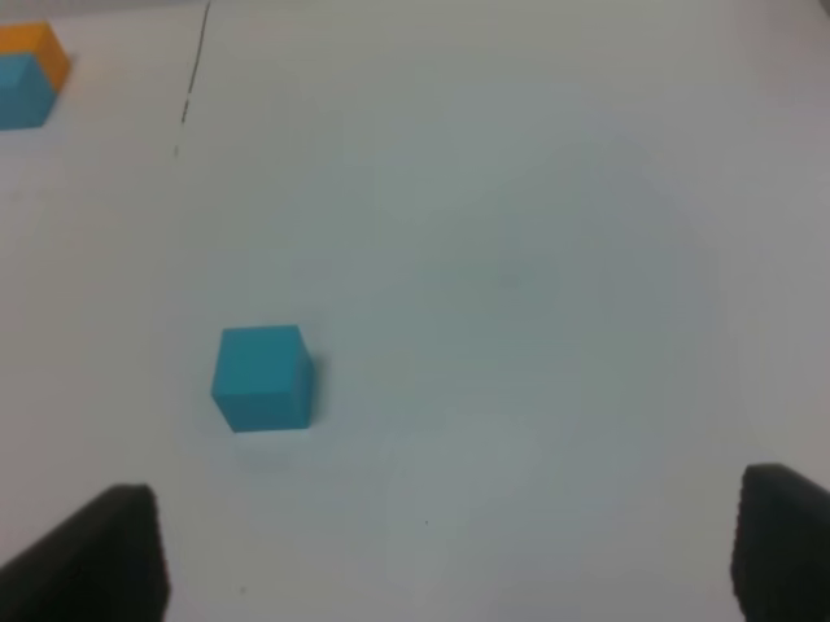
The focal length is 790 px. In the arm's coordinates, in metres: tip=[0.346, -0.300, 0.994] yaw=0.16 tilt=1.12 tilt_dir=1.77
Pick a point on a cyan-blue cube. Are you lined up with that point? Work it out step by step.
Cyan-blue cube: at (263, 377)
Spot straight below the gripper: below the image
Error right in the image ~ -0.087 m
Error up in the image ~ 0.180 m
Image right, in the arm's axes = (cos(yaw), sin(yaw)) = (cos(0.16), sin(0.16)) = (0.987, 0.159)
Image up, in the arm's axes = (-sin(yaw), cos(yaw)) = (-0.159, 0.987)
Move = error right * image right + error up * image up = -0.087 * (0.987, 0.159) + 0.180 * (-0.159, 0.987) = (-0.114, 0.164) m
New position = tip + move = (0.346, -0.300) + (-0.114, 0.164) = (0.232, -0.136) m
Length of the move = sqrt((-0.114)**2 + 0.164**2) = 0.200 m
Lined up (within 0.02 m)? 0.200 >= 0.02, so no
